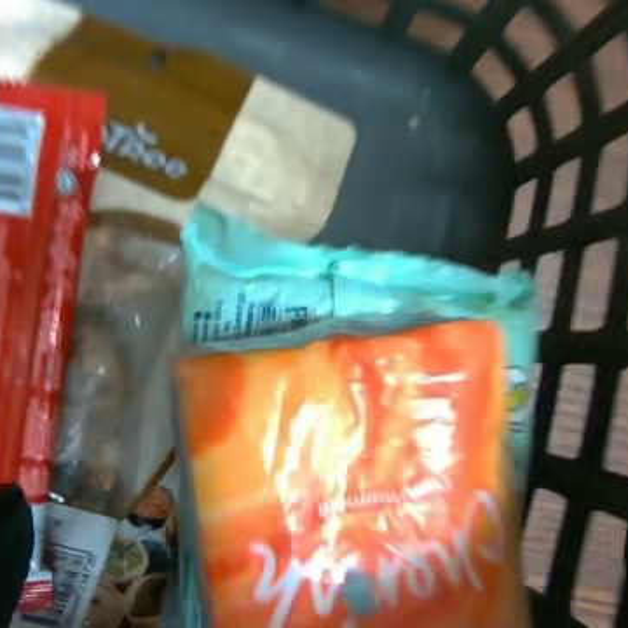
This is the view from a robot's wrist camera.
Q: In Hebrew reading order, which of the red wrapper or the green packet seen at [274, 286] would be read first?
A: the green packet
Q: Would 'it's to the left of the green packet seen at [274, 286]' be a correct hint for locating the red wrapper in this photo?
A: yes
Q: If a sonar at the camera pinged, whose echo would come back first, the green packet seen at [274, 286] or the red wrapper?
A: the green packet
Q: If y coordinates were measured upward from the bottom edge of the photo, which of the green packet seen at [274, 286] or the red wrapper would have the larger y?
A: the red wrapper
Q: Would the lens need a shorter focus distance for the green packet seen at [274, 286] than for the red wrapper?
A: yes
